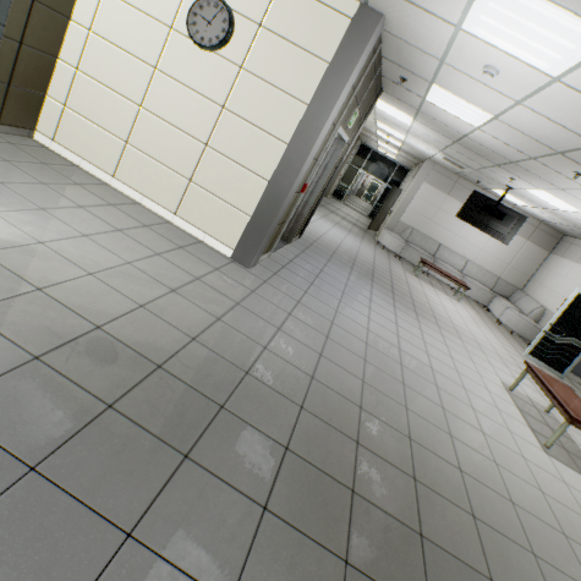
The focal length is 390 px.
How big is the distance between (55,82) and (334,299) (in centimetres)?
480

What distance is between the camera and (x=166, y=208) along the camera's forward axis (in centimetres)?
519

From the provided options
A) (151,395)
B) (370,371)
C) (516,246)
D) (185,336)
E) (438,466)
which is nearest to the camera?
(151,395)

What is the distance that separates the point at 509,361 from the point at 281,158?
6.51 metres

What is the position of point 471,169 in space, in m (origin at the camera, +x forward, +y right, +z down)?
(9.95, 4.73, -3.17)

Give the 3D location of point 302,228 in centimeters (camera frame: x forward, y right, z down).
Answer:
(800, 26, -130)

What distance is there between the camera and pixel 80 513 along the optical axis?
1.69 meters

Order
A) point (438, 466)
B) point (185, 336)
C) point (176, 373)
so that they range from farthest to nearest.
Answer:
point (438, 466)
point (185, 336)
point (176, 373)

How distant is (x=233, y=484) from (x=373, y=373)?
2429 mm

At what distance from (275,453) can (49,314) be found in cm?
170

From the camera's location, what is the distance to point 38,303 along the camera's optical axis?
2.62 meters

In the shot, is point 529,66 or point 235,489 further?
point 529,66

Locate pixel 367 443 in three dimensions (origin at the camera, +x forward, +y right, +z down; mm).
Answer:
(3115, 604, 1185)

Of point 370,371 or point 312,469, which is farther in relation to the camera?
point 370,371

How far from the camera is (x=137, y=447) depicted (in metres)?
2.08

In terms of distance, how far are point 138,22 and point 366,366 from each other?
4.93m

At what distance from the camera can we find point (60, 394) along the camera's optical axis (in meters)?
2.12

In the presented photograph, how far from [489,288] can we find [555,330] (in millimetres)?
4245

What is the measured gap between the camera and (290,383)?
3.30m

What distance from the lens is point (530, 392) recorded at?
6825 millimetres

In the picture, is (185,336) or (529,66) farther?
(529,66)

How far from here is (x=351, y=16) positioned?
4138mm

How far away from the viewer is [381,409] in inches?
145
